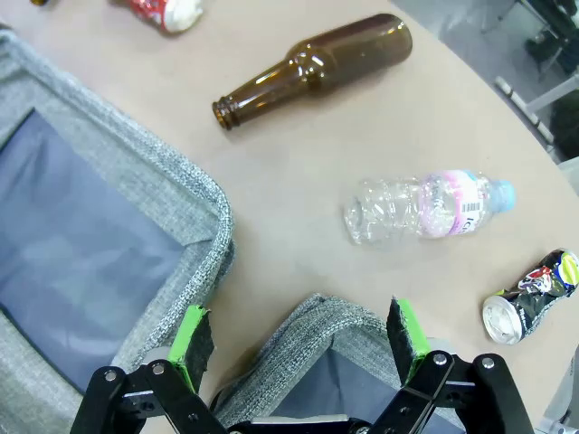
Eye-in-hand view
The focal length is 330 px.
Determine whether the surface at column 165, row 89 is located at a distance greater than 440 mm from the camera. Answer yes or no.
no
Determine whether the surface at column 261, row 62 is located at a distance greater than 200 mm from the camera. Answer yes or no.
yes
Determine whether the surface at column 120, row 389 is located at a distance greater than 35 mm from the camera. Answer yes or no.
yes
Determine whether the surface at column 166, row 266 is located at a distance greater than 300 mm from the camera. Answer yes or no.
no
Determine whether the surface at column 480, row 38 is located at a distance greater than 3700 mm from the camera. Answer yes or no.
no
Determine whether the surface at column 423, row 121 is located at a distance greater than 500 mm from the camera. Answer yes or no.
no
